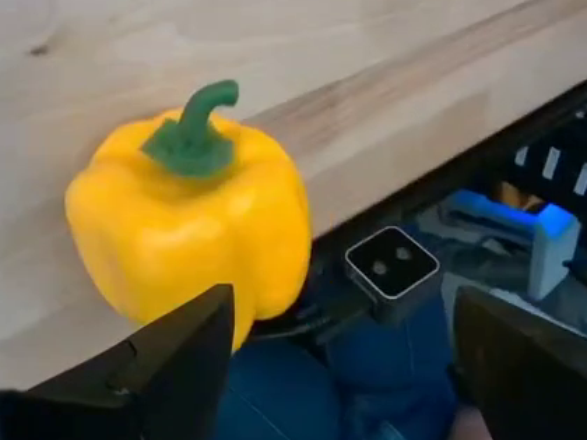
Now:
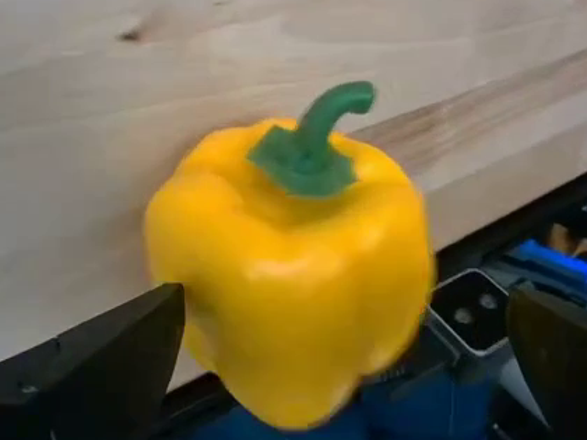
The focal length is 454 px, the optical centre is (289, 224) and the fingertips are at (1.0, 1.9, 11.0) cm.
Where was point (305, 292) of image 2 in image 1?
[191, 254]
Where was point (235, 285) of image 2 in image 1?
[135, 250]
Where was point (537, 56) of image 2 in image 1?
[427, 33]
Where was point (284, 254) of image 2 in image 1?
[172, 225]
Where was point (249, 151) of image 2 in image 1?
[143, 143]
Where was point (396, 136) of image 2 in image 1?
[299, 115]
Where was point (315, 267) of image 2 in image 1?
[199, 233]
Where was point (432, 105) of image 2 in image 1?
[328, 86]
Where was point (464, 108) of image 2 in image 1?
[361, 85]
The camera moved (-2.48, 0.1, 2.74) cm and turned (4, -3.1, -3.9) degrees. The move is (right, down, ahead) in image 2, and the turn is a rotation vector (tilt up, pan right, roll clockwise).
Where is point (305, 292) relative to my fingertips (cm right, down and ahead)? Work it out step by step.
Match in image 1: (191, 254)
Lens distortion: small
Corrected for the turn = (191, 254) rotated by (-4, 3.1, 3.9) degrees = (213, 280)
Shift in x = 213 - 305 = -92 px
Pixels from centre = 213 - 289 = -76 px
Depth = (focal length * move right - pixels from centre * move ahead) / shift = (454 * (-2.48) - (-76) * 2.74) / (-92) = (-1125.92 - (-208.24)) / (-92) = -917.68 / (-92) = 10.0 cm
Right of the camera = (x - centre x) * depth / focal length = (305 - 289) * 10.0 / 454 = 0.4 cm
Down from the camera = (y - centre y) * depth / focal length = (292 - 224) * 10.0 / 454 = 1.5 cm
Offset = (right, down, depth) - fingertips = (0.4, 1.5, 10.0) - (1.0, 1.9, 11.0) = (-0.6, -0.4, -1.0) cm
Between the fingers? yes
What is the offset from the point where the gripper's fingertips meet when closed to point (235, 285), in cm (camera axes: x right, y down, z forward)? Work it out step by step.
Match in image 1: (135, 250)
Lens distortion: small
Corrected for the turn = (135, 250) rotated by (-4, 3.1, 3.9) degrees = (159, 272)
Shift in x = 159 - 235 = -76 px
Pixels from centre = 159 - 289 = -130 px
Depth = (focal length * move right - pixels from centre * move ahead) / shift = (454 * (-2.48) - (-130) * 2.74) / (-76) = (-1125.92 - (-356.2)) / (-76) = -769.72 / (-76) = 10.1 cm
Right of the camera = (x - centre x) * depth / focal length = (235 - 289) * 10.1 / 454 = -1.2 cm
Down from the camera = (y - centre y) * depth / focal length = (285 - 224) * 10.1 / 454 = 1.4 cm
Offset = (right, down, depth) - fingertips = (-1.2, 1.4, 10.1) - (1.0, 1.9, 11.0) = (-2.2, -0.5, -0.9) cm
Between the fingers? maybe
